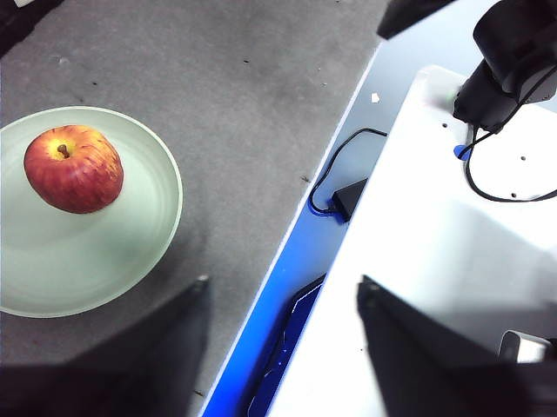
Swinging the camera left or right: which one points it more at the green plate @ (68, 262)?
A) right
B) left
B
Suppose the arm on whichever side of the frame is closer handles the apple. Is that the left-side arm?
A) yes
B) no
A
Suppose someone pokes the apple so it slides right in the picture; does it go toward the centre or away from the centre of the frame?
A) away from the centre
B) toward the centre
B
